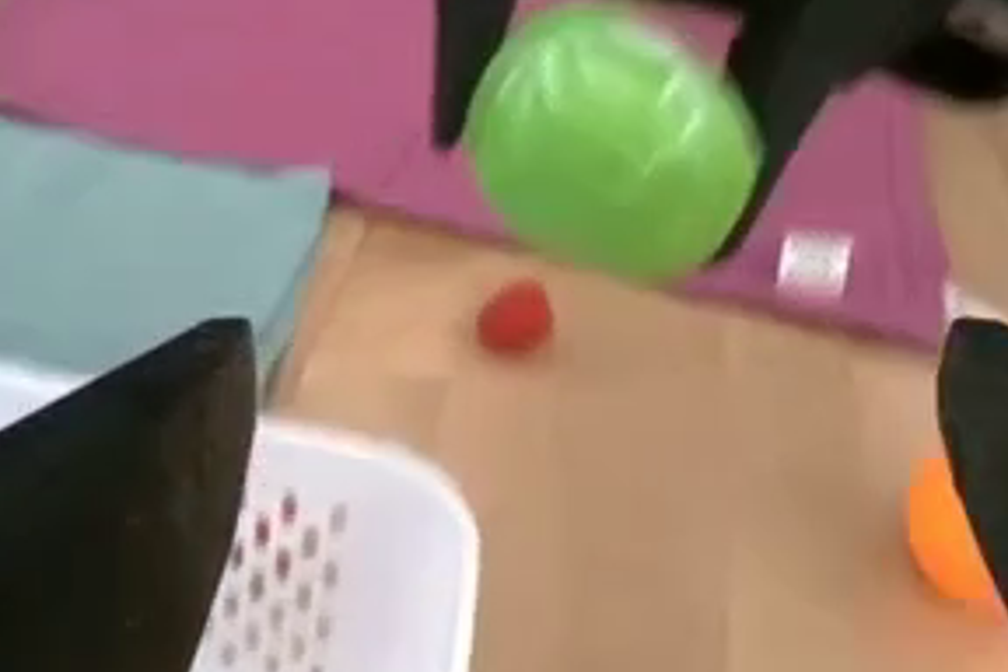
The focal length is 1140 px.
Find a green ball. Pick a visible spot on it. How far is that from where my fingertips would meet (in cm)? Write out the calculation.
Where the fingertips would meet: at (577, 374), depth: about 11.0 cm
Green ball: at (607, 134), depth: about 18.0 cm
Forward = object depth - fingertip depth = 18.0 - 11.0 = 7.0 cm
Right of the fingertips: about 1.1 cm
Down from the fingertips: about -2.6 cm
Total distance = sqrt(forward^2 + right^2 + down^2) = sqrt(7.0^2 + 1.1^2 + (-2.6)^2) = 7.5 cm
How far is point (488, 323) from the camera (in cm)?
39.5
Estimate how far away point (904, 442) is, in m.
0.39
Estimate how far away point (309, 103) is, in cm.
50.8
